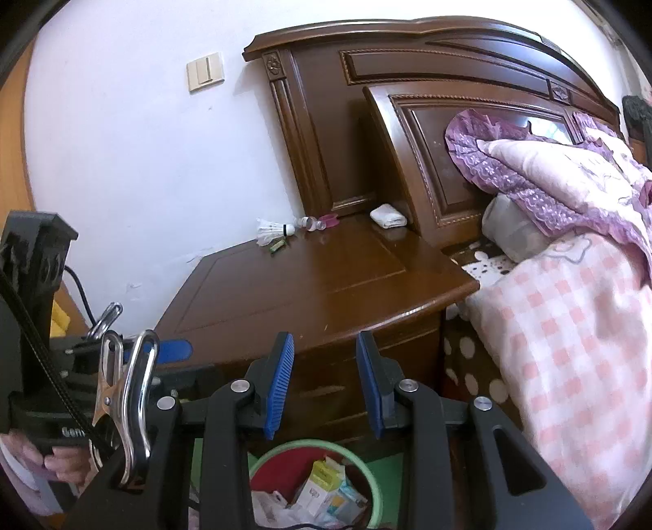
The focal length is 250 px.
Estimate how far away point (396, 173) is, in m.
0.41
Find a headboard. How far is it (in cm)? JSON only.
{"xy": [320, 67], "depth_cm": 40.8}
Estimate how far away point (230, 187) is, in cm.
53.1
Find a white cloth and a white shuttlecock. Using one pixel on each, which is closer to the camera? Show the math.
White cloth: pixel (388, 217), depth ≈ 43.7 cm
White shuttlecock: pixel (268, 230), depth ≈ 51.2 cm
Compare the depths: 43.7 < 51.2
Closer: white cloth
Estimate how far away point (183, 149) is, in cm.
46.8
